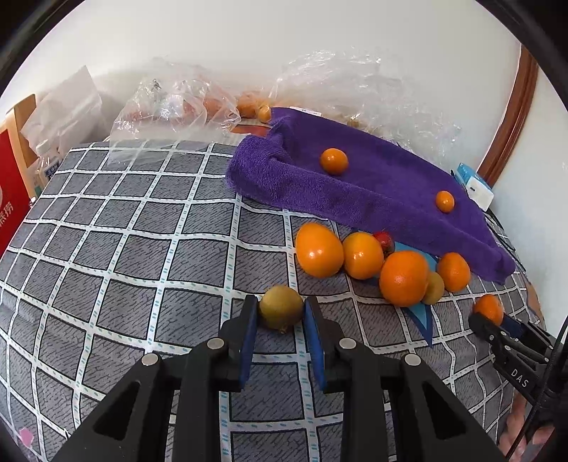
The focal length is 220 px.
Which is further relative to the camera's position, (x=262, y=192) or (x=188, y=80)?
(x=188, y=80)

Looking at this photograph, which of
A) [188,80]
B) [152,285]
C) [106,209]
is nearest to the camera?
[152,285]

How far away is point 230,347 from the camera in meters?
0.077

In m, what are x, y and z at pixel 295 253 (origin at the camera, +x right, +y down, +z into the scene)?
(0.011, 0.005, 0.158)

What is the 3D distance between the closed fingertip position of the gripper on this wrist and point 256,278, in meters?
0.022

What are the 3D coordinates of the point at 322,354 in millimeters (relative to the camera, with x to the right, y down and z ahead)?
(16, 41, 75)

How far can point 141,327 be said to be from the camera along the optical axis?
0.325ft

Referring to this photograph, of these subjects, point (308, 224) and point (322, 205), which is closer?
point (308, 224)

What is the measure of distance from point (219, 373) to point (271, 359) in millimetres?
46

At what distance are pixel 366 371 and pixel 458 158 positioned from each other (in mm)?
699

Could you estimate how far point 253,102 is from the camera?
12.91 inches

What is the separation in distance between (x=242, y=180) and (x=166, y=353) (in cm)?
14.0

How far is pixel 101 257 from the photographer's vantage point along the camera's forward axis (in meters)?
0.117

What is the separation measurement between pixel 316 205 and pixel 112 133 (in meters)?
0.262

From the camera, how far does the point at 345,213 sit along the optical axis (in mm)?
180

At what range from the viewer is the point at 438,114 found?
0.308m

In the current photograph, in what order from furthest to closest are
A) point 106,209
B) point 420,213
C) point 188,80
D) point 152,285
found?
1. point 188,80
2. point 420,213
3. point 106,209
4. point 152,285

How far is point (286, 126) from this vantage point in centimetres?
21.7

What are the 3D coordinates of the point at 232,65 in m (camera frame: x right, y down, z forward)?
(-0.097, -0.363, 0.319)

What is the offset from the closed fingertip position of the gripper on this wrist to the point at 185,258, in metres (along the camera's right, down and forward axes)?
(-0.061, -0.027, 0.002)

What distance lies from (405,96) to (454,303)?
0.430 meters

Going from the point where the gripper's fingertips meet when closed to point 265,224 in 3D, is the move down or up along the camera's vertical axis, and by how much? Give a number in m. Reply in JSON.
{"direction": "up", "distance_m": 0.053}

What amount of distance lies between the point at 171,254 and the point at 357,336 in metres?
0.130

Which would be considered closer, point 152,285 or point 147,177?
point 152,285

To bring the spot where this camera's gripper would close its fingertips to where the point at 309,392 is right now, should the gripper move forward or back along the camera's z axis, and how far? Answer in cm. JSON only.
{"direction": "back", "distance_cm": 3.4}

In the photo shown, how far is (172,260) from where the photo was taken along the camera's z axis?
0.429 ft

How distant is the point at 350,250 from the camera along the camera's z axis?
144 millimetres
